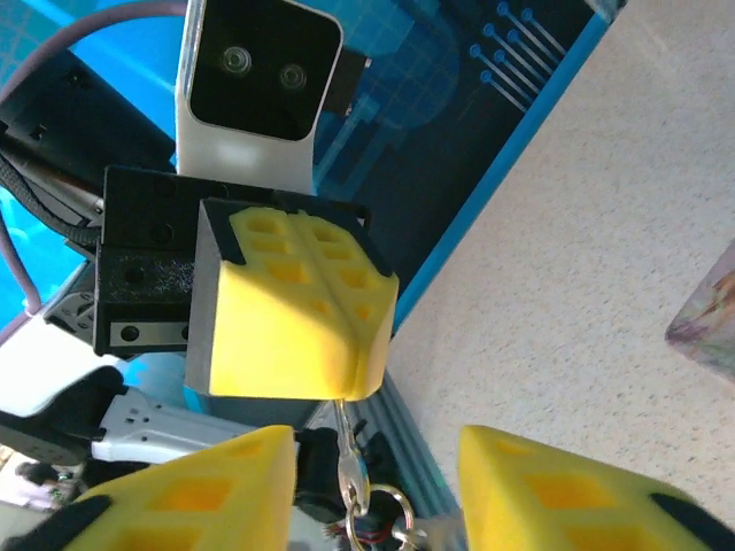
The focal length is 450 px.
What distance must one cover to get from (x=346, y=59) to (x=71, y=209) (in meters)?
0.144

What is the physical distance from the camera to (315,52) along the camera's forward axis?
0.470 ft

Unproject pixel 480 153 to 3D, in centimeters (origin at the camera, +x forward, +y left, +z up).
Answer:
(77.5, -19.2, 21.9)

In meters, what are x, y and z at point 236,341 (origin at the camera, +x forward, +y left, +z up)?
(0.104, 0.031, -0.014)

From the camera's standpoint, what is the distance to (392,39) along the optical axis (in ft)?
2.232

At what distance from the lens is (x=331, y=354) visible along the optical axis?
0.098 meters

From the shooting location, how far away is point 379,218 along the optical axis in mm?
772

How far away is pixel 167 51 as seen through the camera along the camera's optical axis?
61.8 centimetres

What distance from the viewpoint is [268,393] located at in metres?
0.103

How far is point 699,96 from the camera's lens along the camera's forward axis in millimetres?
462

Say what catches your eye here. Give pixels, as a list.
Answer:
- key (343,434)

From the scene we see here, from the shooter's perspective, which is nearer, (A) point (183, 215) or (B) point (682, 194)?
(A) point (183, 215)

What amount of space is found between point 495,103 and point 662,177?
364 millimetres

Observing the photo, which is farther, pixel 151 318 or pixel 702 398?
pixel 702 398

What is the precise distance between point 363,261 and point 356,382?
0.042 metres

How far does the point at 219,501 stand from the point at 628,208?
512mm

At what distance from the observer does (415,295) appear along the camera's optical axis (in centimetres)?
78.3
